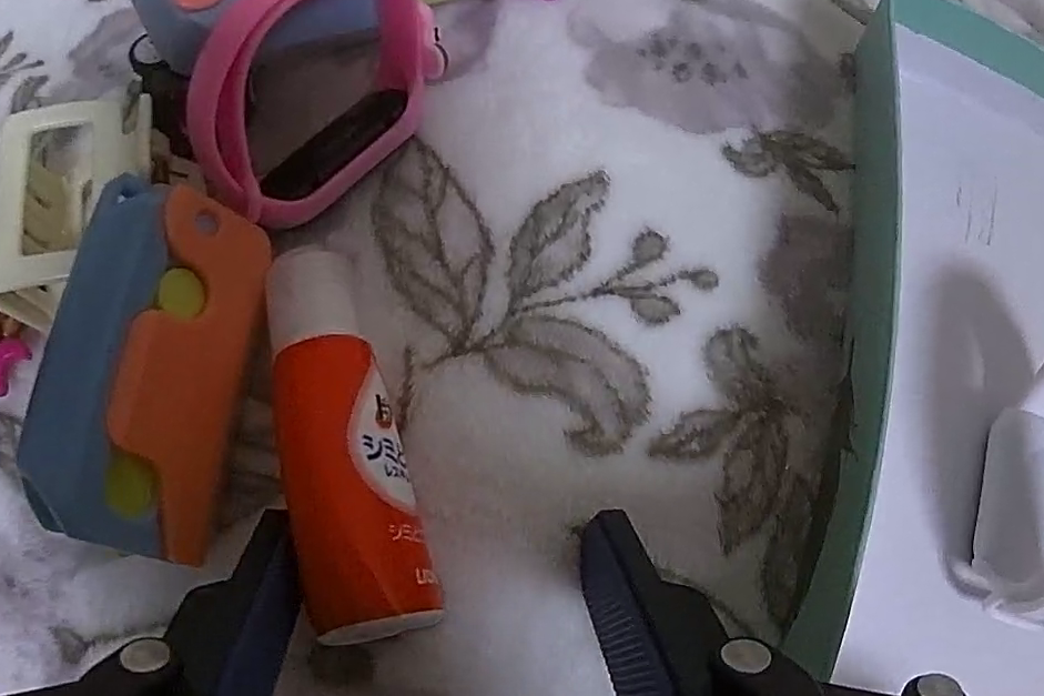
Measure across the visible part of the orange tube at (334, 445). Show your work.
Actual size ≈ 2.2 cm
Edges: (278, 460), (398, 429)
Size in the image = √((398 − 278)² + (460 − 429)²) = 124 px
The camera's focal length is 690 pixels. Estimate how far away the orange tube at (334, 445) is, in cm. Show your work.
Depth = focal length × actual size / size in the image = 690 × 2.2 / 124 = 12.2 cm
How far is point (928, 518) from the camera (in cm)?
11.4
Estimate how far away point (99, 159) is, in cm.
14.1
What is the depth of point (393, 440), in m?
0.120
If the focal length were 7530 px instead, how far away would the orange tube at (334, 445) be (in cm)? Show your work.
Depth = focal length × actual size / size in the image = 7530 × 2.2 / 124 = 133.6 cm
